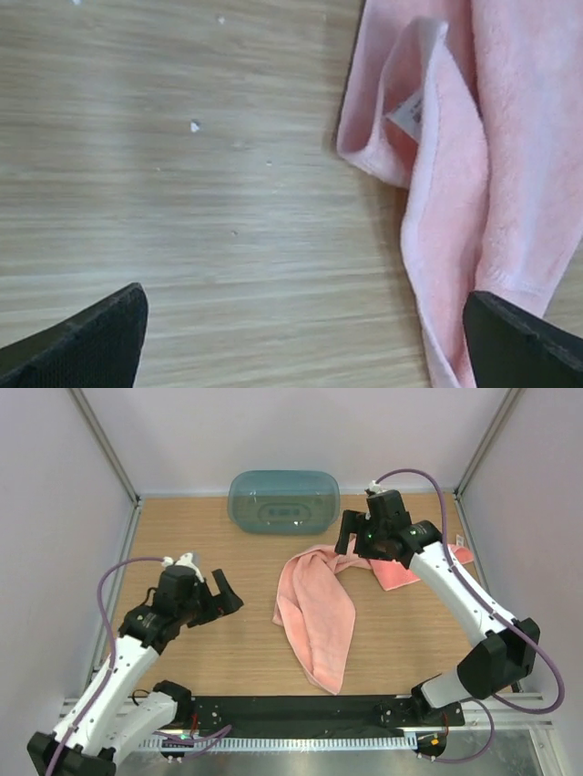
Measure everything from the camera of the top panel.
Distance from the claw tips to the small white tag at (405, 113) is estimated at 6.8 inches.
